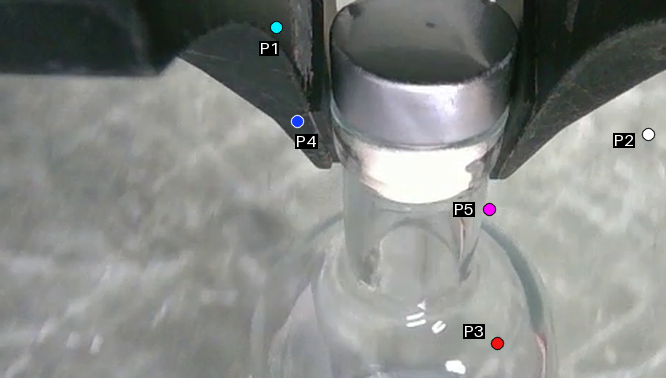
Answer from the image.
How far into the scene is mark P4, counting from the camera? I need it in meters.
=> In camera coordinates, mark P4 has a depth of 0.109 m.
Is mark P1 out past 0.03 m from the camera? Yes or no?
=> yes
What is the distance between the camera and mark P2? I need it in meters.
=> Looking through the camera, mark P2 is about 0.297 m away.
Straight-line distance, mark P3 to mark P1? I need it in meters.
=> The Euclidean distance from mark P3 to mark P1 measures 0.118 m.
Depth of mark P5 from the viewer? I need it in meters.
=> Seen from the camera, mark P5 lies at a depth of 0.297 m.
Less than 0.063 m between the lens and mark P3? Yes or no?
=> no
